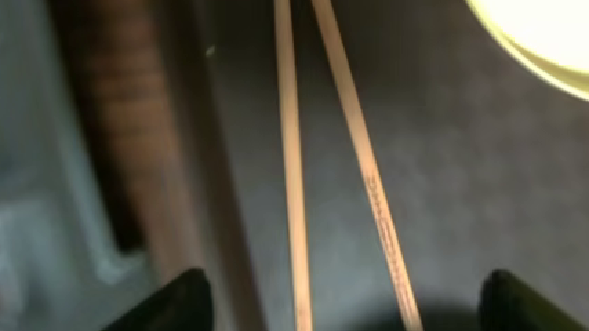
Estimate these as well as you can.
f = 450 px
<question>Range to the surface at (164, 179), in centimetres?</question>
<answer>Roughly 18.6 cm.</answer>
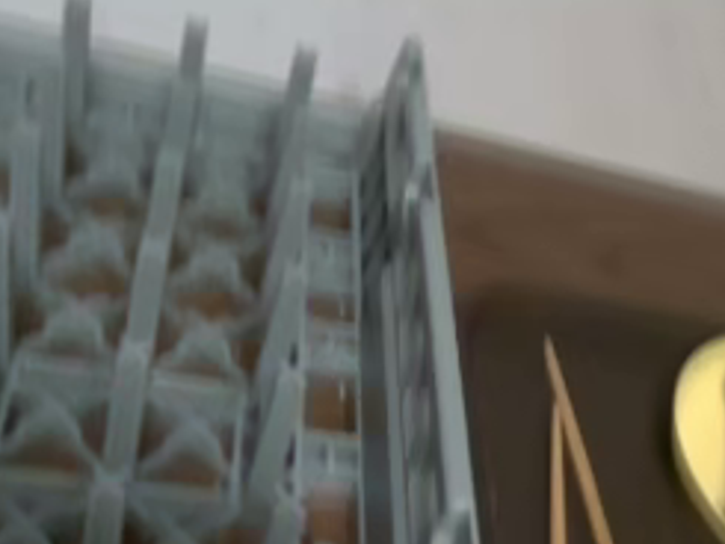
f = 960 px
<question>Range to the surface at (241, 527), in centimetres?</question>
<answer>Roughly 37.8 cm.</answer>
